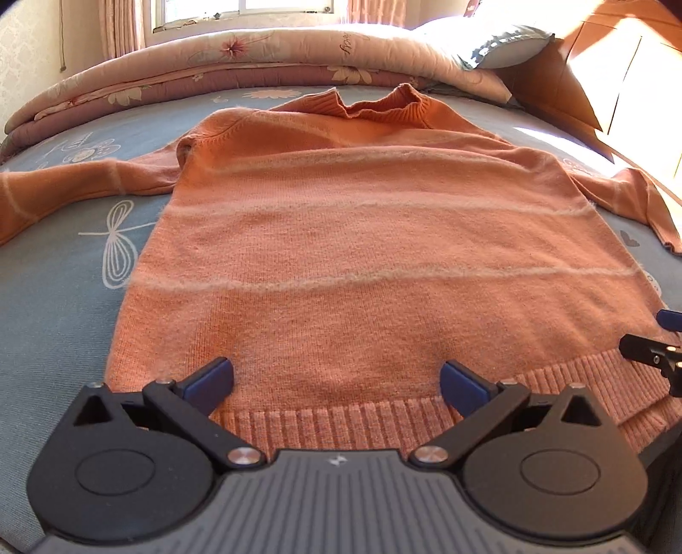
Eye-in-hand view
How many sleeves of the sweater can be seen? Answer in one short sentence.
Two sleeves can be seen.
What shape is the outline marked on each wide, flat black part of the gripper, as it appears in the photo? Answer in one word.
Oval
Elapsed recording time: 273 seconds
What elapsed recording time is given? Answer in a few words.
273 seconds
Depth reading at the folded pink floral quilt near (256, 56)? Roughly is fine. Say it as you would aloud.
seventy-two centimetres
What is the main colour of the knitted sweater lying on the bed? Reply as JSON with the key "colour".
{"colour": "orange"}
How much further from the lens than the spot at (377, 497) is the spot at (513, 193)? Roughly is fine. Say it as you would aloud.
twenty-five centimetres
